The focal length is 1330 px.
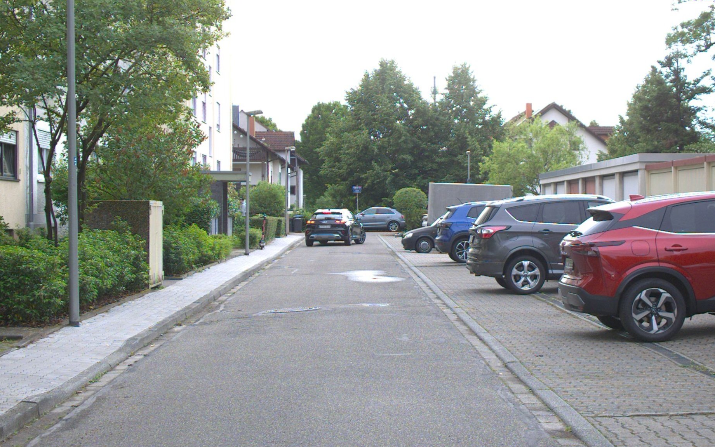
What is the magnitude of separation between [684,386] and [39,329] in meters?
7.27

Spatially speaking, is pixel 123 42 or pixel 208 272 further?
pixel 208 272

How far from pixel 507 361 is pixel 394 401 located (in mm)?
3062

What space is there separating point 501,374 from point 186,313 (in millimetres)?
7235

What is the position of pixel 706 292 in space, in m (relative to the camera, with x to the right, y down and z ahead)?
(3.80, 0.74, 14.51)

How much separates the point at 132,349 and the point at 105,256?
159 inches

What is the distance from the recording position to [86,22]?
18496 mm

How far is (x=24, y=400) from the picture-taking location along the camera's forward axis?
9.87 m

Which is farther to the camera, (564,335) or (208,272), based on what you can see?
(208,272)

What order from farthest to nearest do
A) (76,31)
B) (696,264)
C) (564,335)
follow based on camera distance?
(76,31) > (564,335) > (696,264)

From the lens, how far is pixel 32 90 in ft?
62.1

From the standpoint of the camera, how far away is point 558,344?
14426 millimetres

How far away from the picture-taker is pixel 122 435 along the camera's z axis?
8889 millimetres

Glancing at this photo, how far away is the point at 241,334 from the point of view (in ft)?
51.6

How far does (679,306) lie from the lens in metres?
14.7

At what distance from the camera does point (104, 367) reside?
41.2 ft

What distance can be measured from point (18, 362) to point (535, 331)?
6540mm

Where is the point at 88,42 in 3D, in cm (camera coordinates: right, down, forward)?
(-389, -260, 1922)

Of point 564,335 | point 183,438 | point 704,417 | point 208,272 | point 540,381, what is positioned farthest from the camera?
point 208,272

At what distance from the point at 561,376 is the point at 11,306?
21.8ft

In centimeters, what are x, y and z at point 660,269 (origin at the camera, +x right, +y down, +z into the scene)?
(331, 50, 1452)

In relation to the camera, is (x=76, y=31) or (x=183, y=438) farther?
(x=76, y=31)

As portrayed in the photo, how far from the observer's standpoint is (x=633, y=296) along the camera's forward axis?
14.7 meters
